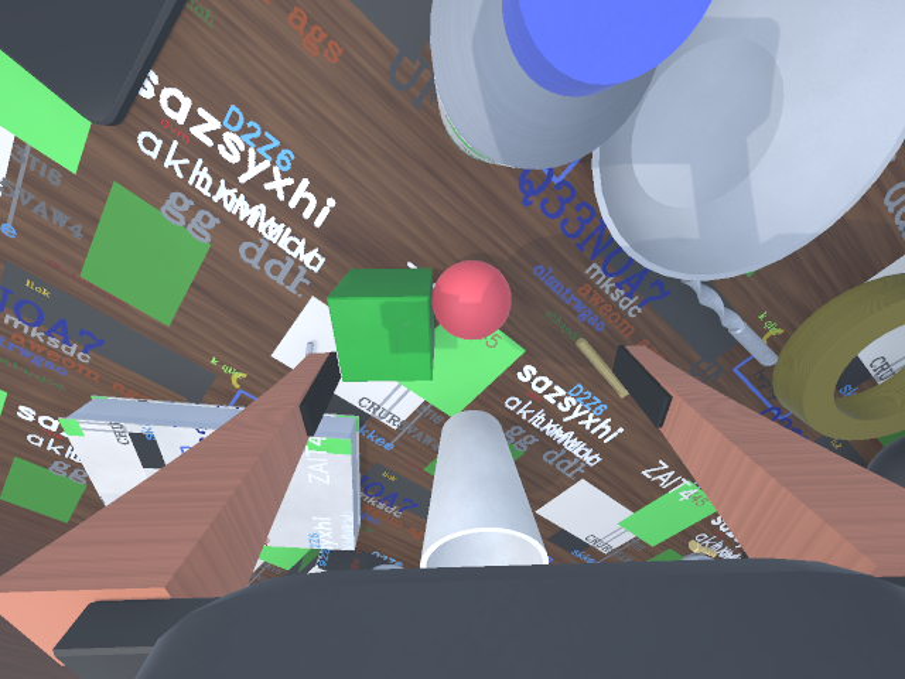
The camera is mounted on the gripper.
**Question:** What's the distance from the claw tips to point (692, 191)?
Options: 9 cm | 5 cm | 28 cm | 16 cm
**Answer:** 16 cm

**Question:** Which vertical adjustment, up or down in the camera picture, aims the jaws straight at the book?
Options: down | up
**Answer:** down

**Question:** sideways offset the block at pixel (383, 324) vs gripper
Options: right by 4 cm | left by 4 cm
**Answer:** left by 4 cm

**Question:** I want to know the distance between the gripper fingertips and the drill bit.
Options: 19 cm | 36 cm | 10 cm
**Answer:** 19 cm

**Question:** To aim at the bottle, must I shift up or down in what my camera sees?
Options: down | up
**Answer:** up

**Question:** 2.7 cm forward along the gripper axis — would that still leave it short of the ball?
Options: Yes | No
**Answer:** Yes

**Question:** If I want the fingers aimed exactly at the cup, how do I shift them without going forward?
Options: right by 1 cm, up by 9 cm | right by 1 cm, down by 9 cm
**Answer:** right by 1 cm, down by 9 cm

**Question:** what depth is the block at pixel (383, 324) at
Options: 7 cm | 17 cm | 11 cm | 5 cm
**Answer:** 17 cm

